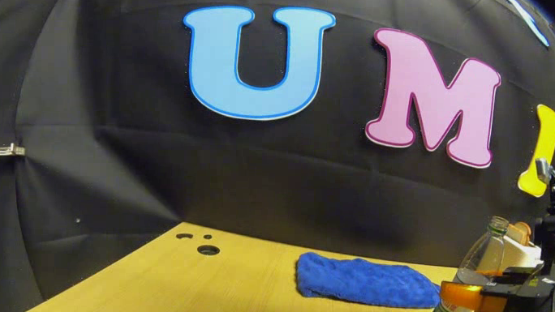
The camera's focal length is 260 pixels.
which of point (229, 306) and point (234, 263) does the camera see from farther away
point (234, 263)
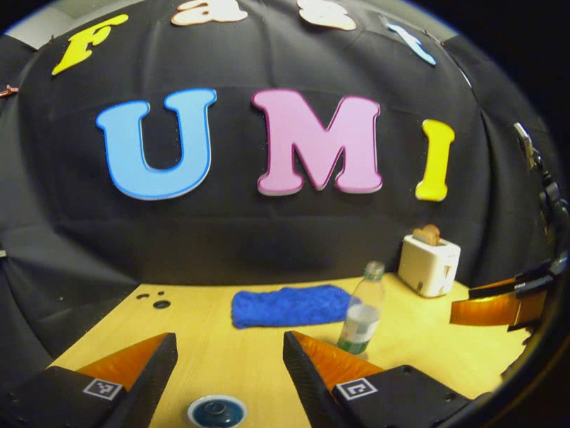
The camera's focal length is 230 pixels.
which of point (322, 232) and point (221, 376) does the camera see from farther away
point (322, 232)
